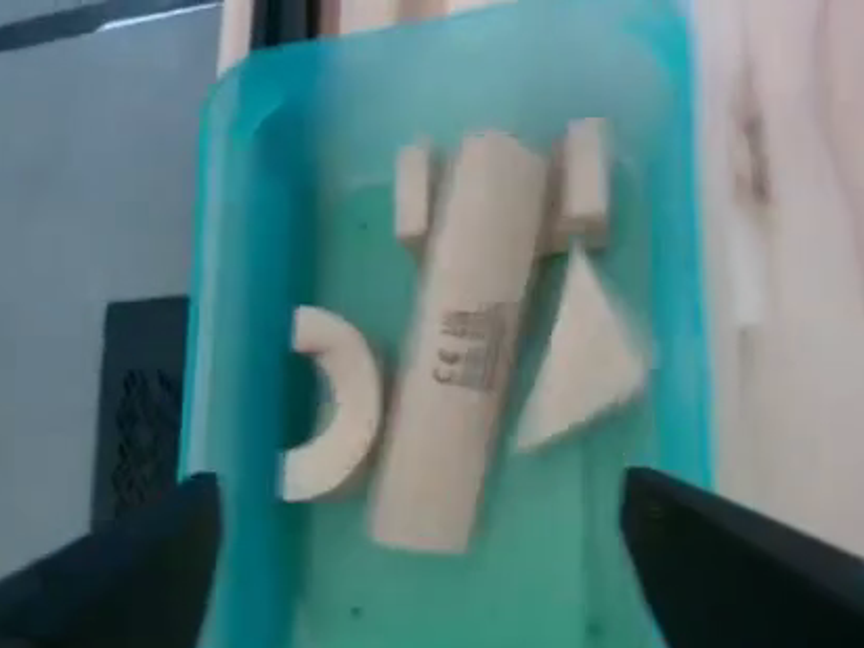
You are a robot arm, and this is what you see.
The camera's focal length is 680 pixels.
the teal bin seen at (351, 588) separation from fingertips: 11.8 cm
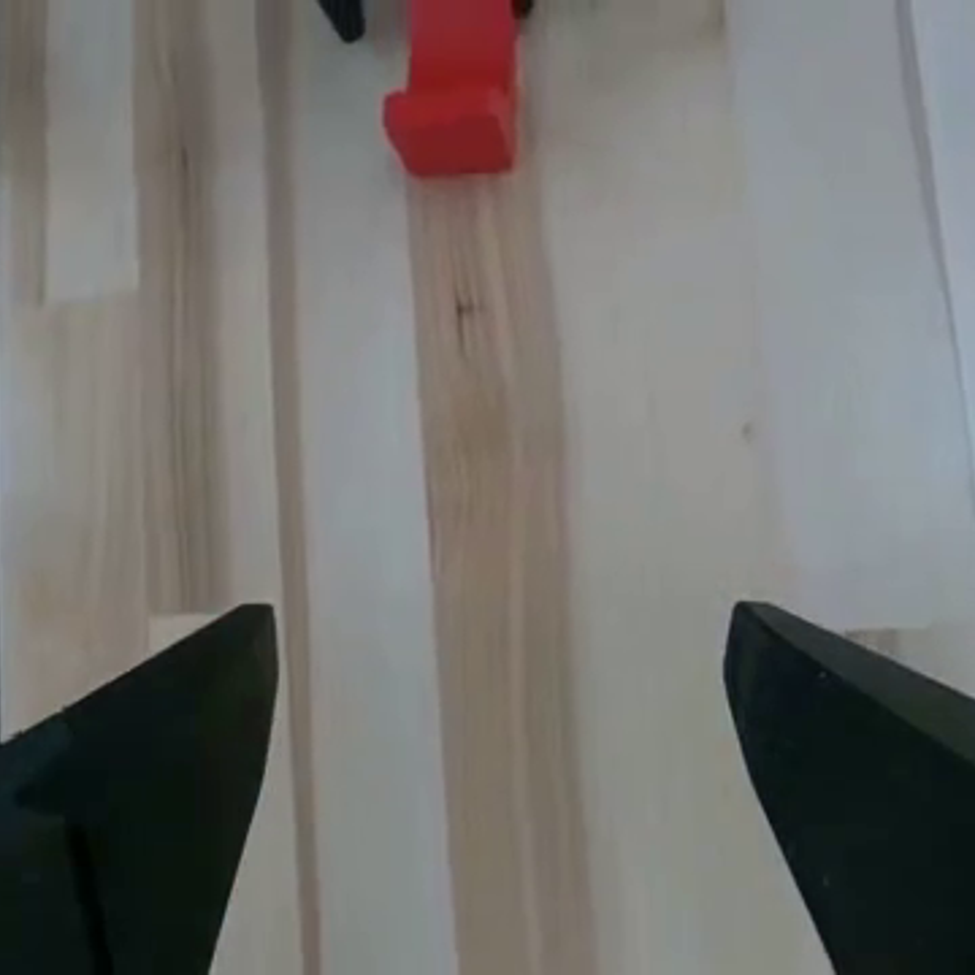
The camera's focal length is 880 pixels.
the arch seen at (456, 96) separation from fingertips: 16.1 cm
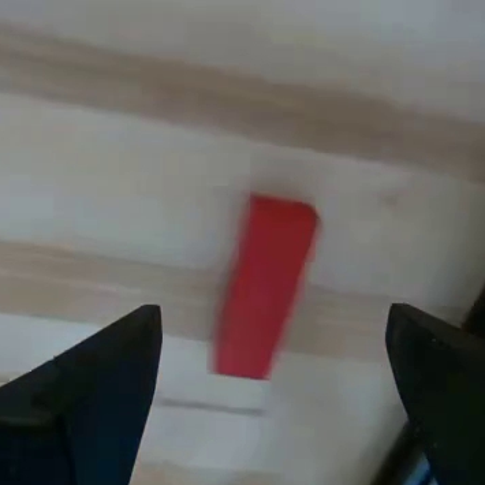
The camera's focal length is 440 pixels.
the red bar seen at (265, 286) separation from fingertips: 6.3 cm
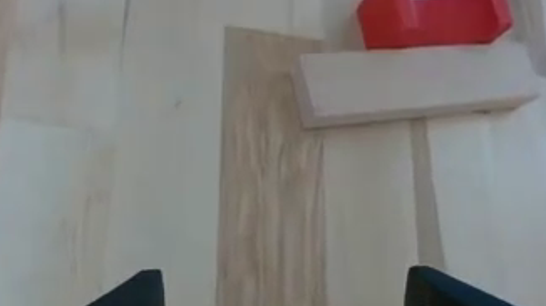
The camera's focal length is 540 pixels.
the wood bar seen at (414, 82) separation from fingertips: 17.4 cm
